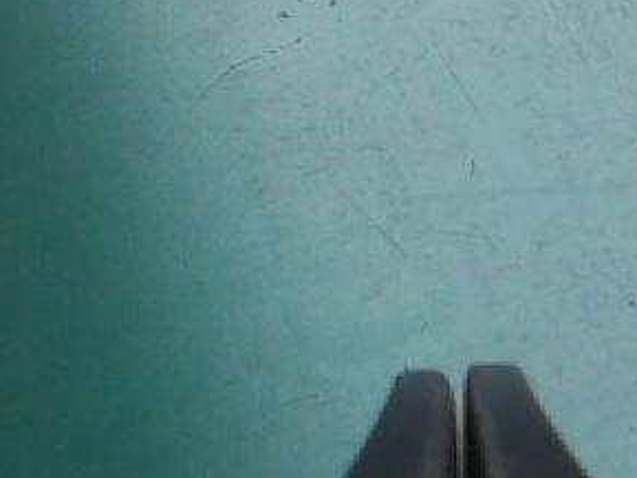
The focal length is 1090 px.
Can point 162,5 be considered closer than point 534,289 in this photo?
No

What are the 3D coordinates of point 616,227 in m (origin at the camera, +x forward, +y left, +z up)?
(0.300, -0.083, 0.003)

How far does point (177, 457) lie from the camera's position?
278 mm

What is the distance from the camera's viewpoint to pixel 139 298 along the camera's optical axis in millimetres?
305

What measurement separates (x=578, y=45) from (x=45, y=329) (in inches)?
7.10

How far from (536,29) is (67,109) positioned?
150mm

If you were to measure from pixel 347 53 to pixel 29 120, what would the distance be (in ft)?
0.325

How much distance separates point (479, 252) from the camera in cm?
30.0

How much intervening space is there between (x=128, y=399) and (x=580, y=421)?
0.114 meters

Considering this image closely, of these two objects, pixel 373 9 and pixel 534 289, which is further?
pixel 373 9

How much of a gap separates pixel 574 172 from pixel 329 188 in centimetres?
7.2

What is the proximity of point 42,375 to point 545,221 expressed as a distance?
0.140 meters

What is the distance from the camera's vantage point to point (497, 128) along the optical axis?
324 millimetres

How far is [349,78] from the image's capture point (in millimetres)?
342

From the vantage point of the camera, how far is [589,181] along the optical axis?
1.017ft

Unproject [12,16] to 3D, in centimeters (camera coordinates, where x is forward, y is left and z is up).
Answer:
(37.3, 10.0, 7.4)

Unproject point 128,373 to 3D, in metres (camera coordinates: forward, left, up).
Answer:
(0.293, 0.048, -0.034)

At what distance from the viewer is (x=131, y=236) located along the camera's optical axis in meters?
0.317

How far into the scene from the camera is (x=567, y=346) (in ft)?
0.924

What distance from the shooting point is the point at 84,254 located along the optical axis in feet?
1.035
